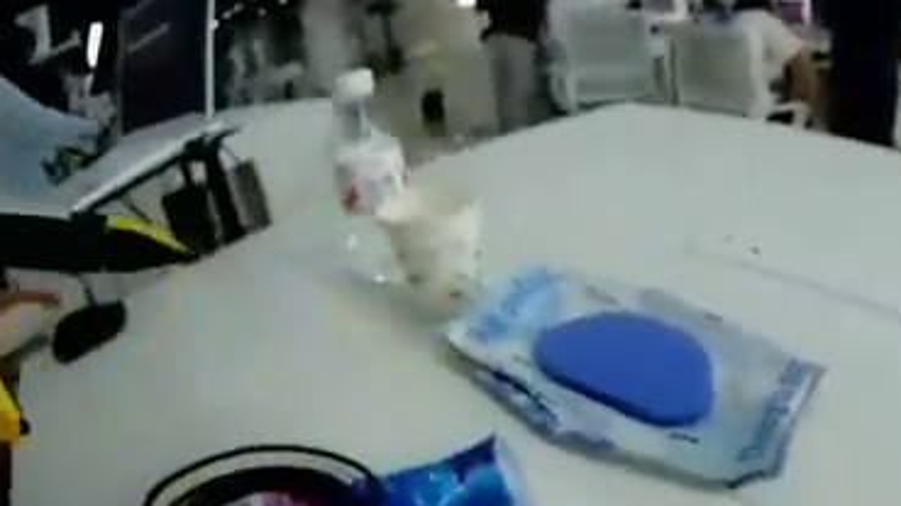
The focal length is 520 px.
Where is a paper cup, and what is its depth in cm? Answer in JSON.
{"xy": [428, 221], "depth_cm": 32.5}
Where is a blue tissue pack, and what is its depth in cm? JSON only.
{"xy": [570, 375], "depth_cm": 28.4}
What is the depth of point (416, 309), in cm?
38.2
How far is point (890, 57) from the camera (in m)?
1.654
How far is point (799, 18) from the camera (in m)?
2.249
